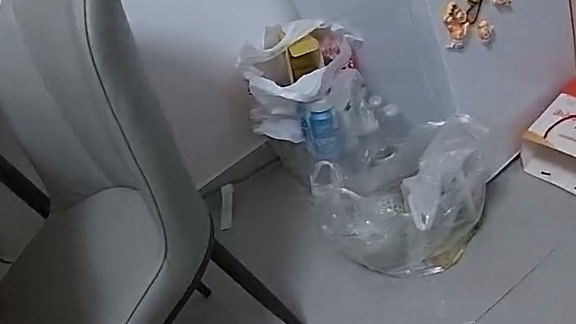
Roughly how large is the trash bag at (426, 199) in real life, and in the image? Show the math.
True size ≈ 33.7 cm
Edge pixels: (326, 235), (488, 178)
Size in pixels = √((488 - 326)² + (235 - 178)²) = 172 px
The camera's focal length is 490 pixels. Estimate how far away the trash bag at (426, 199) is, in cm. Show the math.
Distance = focal length · true size / size in pixels = 490 · 33.7 / 172 = 96.0 cm
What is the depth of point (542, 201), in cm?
99.3
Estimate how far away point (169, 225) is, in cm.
64.5
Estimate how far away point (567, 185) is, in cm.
97.7
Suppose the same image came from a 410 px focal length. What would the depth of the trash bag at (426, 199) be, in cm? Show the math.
Distance = focal length · true size / size in pixels = 410 · 33.7 / 172 = 80.3 cm
